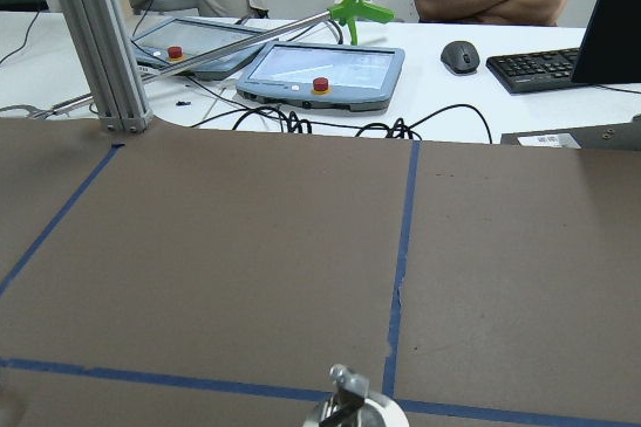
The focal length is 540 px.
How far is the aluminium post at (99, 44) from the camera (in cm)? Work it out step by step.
Real size ≈ 6.7 cm
Edge pixels: (76, 52), (126, 36)
Apparent size = sqrt((126 - 76)^2 + (52 - 36)^2) = 52 px
Distance from the camera = focal length * real size / apparent size = 540 * 6.7 / 52 = 69.6 cm
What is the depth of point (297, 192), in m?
0.65
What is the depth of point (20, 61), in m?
1.18
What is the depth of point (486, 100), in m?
1.01
